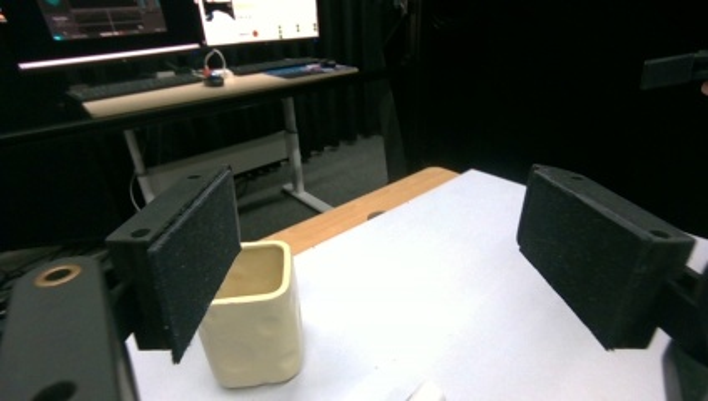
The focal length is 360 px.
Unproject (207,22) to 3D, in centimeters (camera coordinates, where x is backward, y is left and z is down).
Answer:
(-151.2, 61.4, -74.9)

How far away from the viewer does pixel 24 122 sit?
1407 millimetres

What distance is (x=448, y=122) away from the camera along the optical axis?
1455 mm

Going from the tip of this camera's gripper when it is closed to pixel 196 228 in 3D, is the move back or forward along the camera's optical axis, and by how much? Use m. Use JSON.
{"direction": "back", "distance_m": 0.026}

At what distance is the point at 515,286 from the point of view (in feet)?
1.425

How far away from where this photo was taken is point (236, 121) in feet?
6.806

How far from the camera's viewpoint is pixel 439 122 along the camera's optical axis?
1.505 metres

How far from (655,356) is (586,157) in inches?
27.41

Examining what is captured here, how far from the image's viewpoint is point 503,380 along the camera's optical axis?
32.7 centimetres

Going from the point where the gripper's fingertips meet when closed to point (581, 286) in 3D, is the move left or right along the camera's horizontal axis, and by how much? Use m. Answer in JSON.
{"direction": "right", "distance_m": 0.050}

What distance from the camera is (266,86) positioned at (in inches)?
49.40

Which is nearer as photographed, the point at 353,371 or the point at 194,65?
the point at 353,371

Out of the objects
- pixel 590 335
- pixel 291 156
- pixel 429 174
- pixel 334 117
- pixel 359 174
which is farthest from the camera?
pixel 334 117

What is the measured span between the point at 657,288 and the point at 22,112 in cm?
191.8

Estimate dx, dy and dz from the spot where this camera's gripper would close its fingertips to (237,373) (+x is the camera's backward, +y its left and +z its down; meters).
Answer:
(-0.209, 0.107, 0.156)

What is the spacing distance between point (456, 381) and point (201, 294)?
31.1cm

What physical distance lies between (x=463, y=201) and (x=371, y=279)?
0.849 ft

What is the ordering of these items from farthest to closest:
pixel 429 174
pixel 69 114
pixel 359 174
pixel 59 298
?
1. pixel 359 174
2. pixel 69 114
3. pixel 429 174
4. pixel 59 298

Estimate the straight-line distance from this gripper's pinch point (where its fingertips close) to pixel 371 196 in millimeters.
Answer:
590

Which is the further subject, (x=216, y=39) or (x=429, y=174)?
(x=216, y=39)

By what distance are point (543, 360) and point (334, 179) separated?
6.419 ft

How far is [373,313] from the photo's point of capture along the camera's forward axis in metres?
0.410

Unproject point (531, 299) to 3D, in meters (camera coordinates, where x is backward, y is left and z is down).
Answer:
(-0.412, -0.203, 0.113)

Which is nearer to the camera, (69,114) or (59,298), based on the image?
(59,298)

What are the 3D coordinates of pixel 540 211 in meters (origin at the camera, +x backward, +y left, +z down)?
(-0.101, -0.052, 0.003)

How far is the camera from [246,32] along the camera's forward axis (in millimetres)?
1638

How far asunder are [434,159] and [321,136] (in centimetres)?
121.9
